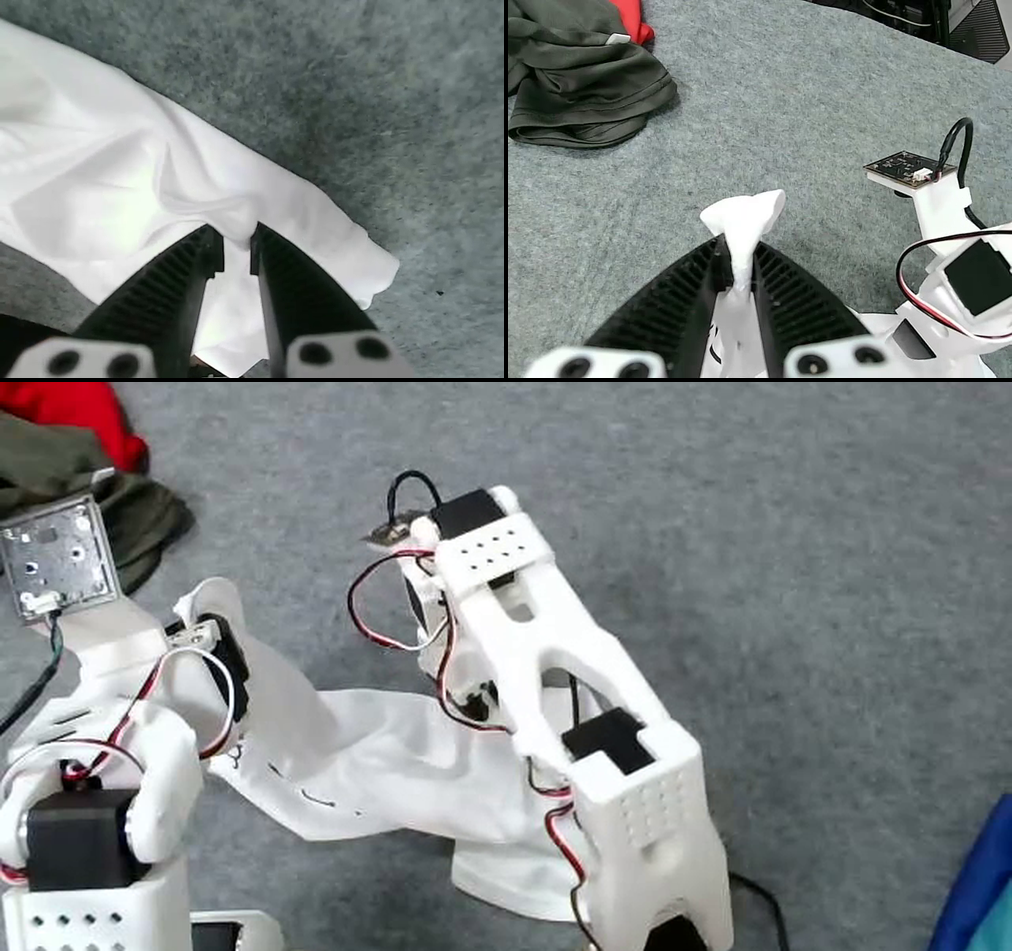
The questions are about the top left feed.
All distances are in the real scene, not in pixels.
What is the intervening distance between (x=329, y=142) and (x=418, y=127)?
1.11 inches

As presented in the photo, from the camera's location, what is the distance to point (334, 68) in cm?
10.5

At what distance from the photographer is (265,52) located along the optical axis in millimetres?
104

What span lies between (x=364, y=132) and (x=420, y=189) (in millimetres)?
35

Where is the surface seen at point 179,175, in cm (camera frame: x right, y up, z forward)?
(-2.5, 0.3, 13.0)

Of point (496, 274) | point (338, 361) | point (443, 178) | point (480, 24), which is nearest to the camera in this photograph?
point (338, 361)

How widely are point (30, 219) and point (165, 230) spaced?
53 millimetres

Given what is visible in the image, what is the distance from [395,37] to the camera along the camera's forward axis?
98mm

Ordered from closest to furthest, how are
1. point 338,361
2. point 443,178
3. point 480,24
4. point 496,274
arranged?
point 338,361 → point 480,24 → point 443,178 → point 496,274

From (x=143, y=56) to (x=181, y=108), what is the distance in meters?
0.019

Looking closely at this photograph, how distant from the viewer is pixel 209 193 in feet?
0.444

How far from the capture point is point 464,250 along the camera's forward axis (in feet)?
0.507

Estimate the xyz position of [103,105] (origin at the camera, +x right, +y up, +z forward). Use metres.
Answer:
(-0.046, 0.025, 0.115)

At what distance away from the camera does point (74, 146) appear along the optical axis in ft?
0.412

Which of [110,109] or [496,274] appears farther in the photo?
[496,274]

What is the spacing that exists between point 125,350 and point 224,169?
71 millimetres

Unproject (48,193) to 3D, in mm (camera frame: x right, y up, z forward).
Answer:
(-76, -4, 138)

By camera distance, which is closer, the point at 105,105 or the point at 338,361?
the point at 338,361

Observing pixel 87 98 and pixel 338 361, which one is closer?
pixel 338 361

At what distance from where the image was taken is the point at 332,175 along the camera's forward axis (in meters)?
0.133

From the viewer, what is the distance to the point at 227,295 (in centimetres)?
17.2

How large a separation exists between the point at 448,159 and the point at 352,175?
32 millimetres

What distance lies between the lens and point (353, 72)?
0.106 m
